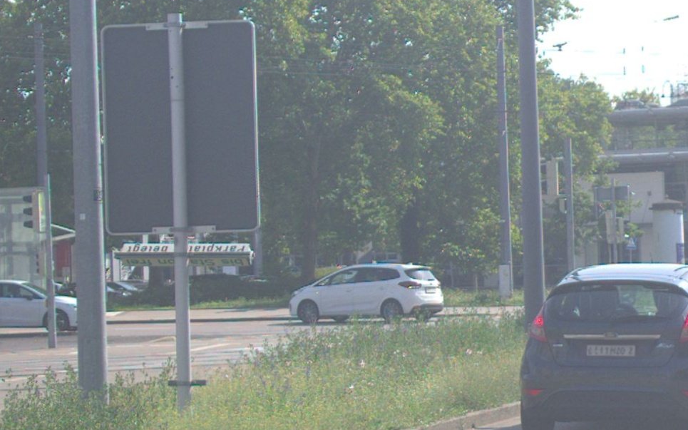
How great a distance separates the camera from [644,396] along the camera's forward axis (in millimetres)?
18935

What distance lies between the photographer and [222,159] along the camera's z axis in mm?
18955

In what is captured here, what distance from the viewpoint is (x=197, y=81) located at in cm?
1884

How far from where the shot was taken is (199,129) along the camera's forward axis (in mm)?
18904

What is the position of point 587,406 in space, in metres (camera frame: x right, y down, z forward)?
(1.91, 1.49, 19.10)

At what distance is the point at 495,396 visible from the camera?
22161mm

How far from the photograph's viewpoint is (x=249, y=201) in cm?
1894

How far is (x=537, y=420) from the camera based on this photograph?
19552 millimetres

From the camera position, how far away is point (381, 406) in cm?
1963

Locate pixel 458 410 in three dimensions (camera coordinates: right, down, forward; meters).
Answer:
(0.97, 1.65, 20.71)

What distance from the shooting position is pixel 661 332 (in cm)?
1900
